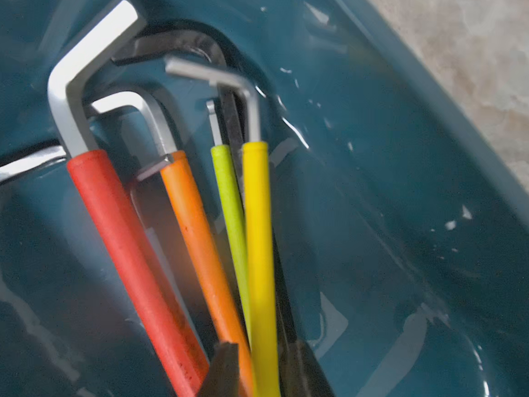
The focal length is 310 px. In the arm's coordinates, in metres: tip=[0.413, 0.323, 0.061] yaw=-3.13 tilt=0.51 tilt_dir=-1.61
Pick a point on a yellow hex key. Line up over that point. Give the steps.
Yellow hex key: pixel (257, 246)
Spot straight below the gripper: (265, 347)
Error right in the picture ≈ -0.003 m
Error up in the picture ≈ 0.029 m
Picture right, in the arm's axes = (cos(yaw), sin(yaw)) = (cos(-3.13), sin(-3.13)) = (-1.000, -0.012)
Picture up, in the arm's axes = (-sin(yaw), cos(yaw)) = (0.012, -1.000)
Move = error right × picture right + error up × picture up = -0.003 × (-1.000, -0.012) + 0.029 × (0.012, -1.000) = (0.003, -0.029) m
New position = tip + move = (0.413, 0.323) + (0.003, -0.029) = (0.416, 0.294) m
Length of the move = √(0.003² + (-0.029)²) = 0.029 m
Already lined up (within 0.02 m)? 0.029 ≥ 0.02, so no
